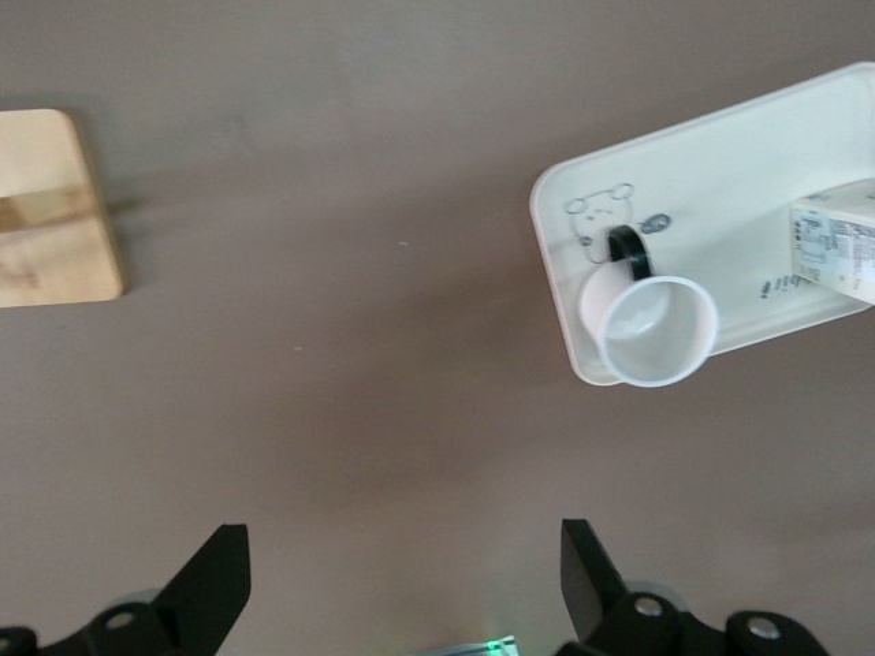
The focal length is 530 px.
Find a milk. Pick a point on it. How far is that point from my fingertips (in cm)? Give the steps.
Where the fingertips would meet: at (408, 534), depth ≈ 16.4 cm
Milk: at (837, 246), depth ≈ 42.0 cm
Ahead = object depth - fingertip depth = 42.0 - 16.4 = 25.6 cm
Right of the fingertips ≈ 32.7 cm
Down from the fingertips ≈ -13.2 cm
Total distance = sqrt(ahead^2 + right^2 + down^2) = sqrt(25.6^2 + 32.7^2 + (-13.2)^2) = 43.6 cm
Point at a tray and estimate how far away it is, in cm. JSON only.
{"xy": [725, 176], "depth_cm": 45.1}
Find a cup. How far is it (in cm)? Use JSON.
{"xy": [658, 324], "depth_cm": 50.0}
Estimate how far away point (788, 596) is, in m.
0.644
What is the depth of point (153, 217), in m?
0.460
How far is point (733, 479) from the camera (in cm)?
57.5
